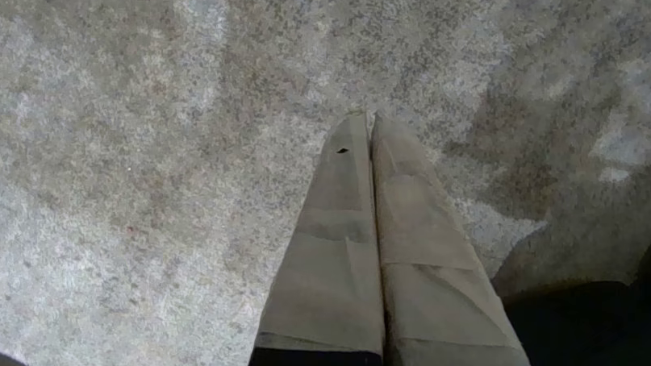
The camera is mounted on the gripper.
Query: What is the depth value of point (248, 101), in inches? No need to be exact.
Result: About 17 in from the camera.
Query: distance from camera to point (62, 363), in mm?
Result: Its depth is about 576 mm.
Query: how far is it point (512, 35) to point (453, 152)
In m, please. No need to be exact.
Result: Around 0.11 m.
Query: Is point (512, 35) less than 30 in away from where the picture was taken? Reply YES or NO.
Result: YES
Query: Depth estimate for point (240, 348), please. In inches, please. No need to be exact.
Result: It's 22 in away.
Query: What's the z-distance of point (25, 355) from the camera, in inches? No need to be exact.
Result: Estimated at 23 in.
